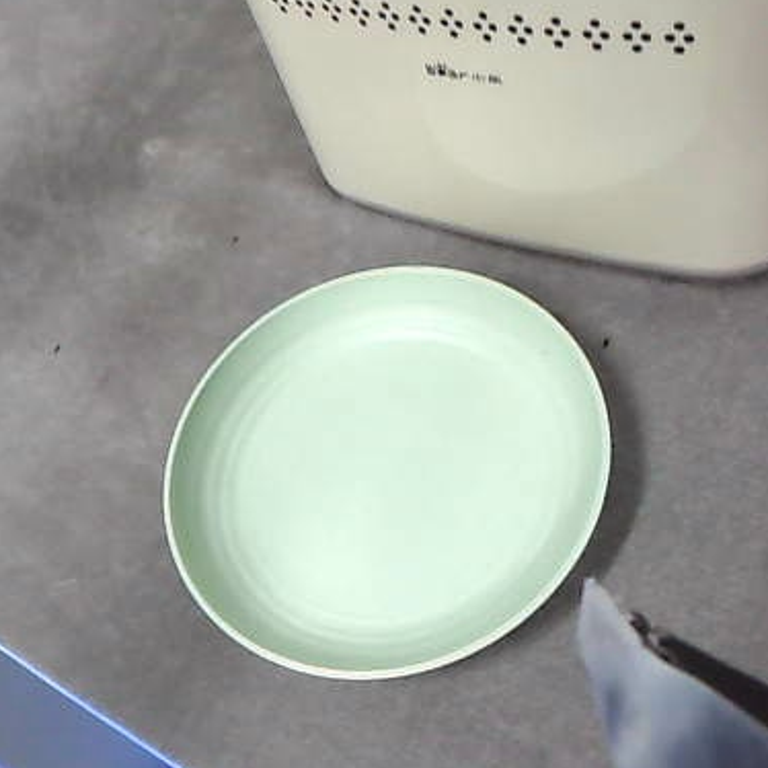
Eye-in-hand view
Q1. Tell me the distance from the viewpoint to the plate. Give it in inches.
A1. 16.7 in

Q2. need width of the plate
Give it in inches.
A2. 7.8 in

